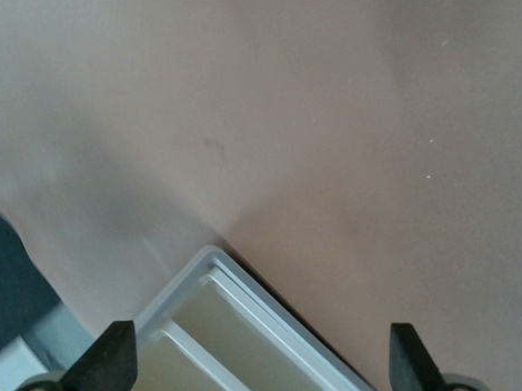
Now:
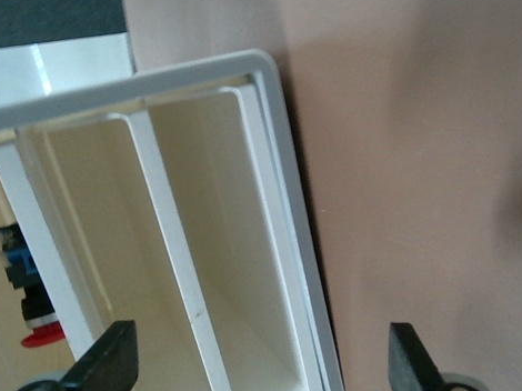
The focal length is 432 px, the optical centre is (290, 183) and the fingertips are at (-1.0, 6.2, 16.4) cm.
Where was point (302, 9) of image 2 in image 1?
[217, 209]
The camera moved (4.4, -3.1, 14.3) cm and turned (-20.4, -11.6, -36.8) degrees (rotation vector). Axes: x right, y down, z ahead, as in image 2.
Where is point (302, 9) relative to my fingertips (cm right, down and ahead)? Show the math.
Match in image 1: (217, 209)
Lens distortion: small
With the camera's turn undone = (217, 209) rotated by (20.4, 11.6, 36.8) degrees = (347, 38)
Shift in x = 347 - 302 = 45 px
Pixels from centre = 347 - 290 = 57 px
Depth = (focal length × move right - pixels from centre × move ahead) / shift = (432 × 4.4 - 57 × 14.3) / 45 = (1900.8 - 815.1) / 45 = 1085.7 / 45 = 24.1 cm
Right of the camera = (x - centre x) × depth / focal length = (302 - 290) × 24.1 / 432 = 0.7 cm
Down from the camera = (y - centre y) × depth / focal length = (9 - 183) × 24.1 / 432 = -9.7 cm
From the fingertips = (right, down, depth) - fingertips = (0.7, -9.7, 24.1) - (-1.0, 6.2, 16.4) = (1.7, -15.9, 7.7) cm
Would closing now pinch that exact spot? no
